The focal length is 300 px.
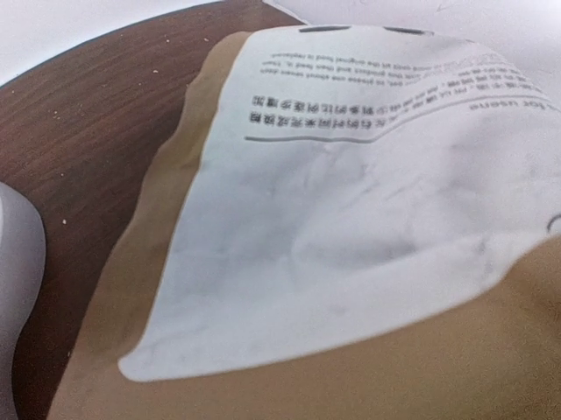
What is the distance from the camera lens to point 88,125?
0.26 metres

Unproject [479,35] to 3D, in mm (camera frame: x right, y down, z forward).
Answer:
(316, -305, 353)

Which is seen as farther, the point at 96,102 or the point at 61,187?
the point at 96,102

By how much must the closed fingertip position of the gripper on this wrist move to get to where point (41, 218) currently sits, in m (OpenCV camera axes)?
(-0.222, -0.054, 0.108)

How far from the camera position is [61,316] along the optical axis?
17.3 centimetres

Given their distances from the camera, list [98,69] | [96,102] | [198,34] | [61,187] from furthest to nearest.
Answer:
[198,34] > [98,69] > [96,102] > [61,187]

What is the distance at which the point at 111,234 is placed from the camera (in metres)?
0.22

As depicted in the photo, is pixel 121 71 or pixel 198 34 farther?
pixel 198 34

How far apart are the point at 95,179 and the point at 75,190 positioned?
0.070 ft

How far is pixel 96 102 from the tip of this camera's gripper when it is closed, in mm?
345

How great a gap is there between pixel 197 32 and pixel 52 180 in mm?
320

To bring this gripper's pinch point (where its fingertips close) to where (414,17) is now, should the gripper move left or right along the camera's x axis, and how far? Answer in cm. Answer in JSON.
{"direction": "right", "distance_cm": 22.2}

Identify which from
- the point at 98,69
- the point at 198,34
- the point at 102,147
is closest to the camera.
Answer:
the point at 102,147

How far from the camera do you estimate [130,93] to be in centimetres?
29.5

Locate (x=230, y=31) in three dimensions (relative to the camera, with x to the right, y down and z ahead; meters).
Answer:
(-0.094, -0.308, 0.411)

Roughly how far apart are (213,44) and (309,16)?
0.851 ft

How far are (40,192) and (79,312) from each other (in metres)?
0.13

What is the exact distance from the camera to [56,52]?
30.4 centimetres

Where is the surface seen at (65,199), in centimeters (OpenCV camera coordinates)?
(-20.3, -1.8, 21.6)

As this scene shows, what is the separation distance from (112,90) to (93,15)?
0.651 feet

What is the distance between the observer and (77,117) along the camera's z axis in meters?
0.26

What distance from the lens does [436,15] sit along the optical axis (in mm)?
379

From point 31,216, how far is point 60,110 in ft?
0.50

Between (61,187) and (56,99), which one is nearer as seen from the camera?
(61,187)

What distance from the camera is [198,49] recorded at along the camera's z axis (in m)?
0.36

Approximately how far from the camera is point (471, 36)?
364 mm
